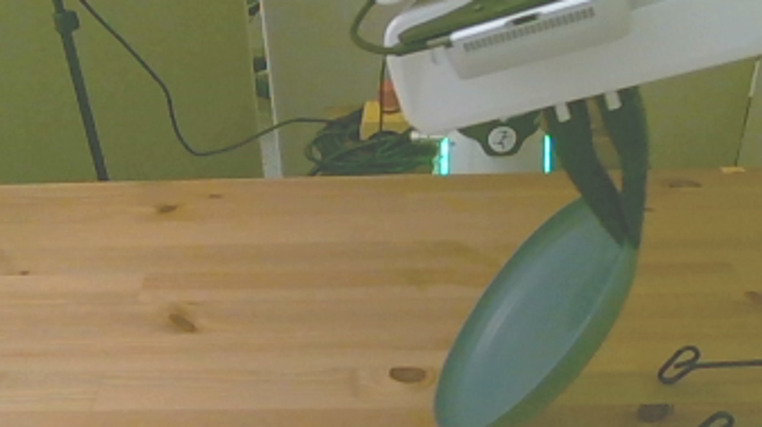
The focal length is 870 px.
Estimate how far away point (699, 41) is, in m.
0.422
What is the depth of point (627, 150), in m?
0.472
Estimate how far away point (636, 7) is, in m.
0.425
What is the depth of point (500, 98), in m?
0.474
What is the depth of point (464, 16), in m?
0.456
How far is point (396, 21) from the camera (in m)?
0.464
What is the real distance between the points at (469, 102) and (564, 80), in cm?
5.4
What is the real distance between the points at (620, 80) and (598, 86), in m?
0.012
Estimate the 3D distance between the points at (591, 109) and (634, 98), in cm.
2.3
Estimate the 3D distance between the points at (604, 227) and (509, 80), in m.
0.104
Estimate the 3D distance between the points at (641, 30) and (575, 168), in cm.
8.8
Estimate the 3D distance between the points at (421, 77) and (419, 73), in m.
0.003
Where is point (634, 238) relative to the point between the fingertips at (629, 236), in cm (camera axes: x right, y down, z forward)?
-0.1, 0.1, -1.2
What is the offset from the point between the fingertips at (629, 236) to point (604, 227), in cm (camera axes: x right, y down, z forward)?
-1.7, -0.5, -1.0
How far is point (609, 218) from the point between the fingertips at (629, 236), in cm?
2.3
